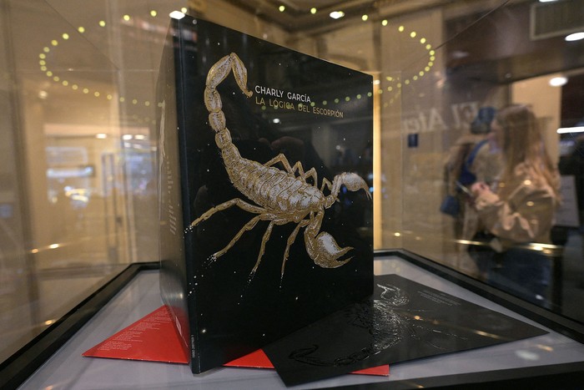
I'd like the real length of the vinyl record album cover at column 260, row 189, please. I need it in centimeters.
30.3 cm

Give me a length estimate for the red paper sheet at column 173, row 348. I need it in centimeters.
31.7 cm

